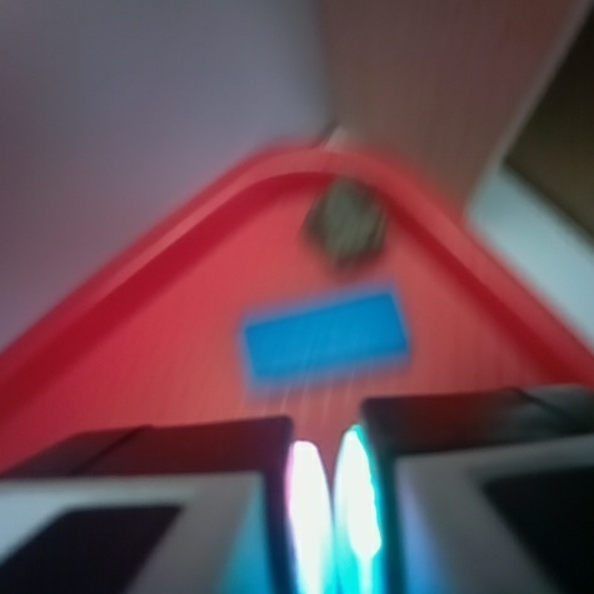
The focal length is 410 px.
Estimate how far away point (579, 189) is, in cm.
15.8
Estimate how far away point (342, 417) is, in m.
0.158
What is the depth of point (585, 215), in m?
0.165
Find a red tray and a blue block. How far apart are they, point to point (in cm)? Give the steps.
Red tray: pixel (139, 349), depth ≈ 16.9 cm
Blue block: pixel (333, 337), depth ≈ 15.2 cm
Offset in the image plane ≈ 8.0 cm
Depth offset = 16.9 - 15.2 = 1.7 cm
Total distance = √(offset in the image plane² + depth offset²) = √(8.0² + 1.7²) = 8.2 cm
